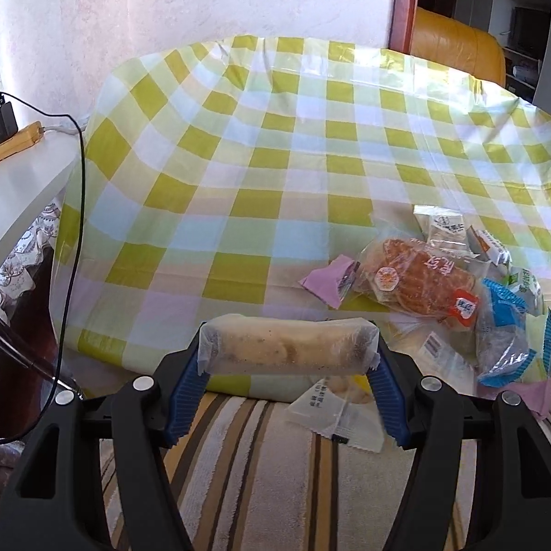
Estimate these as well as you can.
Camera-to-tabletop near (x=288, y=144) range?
about 0.443 meters
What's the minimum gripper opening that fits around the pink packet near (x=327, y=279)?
about 0.033 meters
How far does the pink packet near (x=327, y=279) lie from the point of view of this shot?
about 0.228 meters
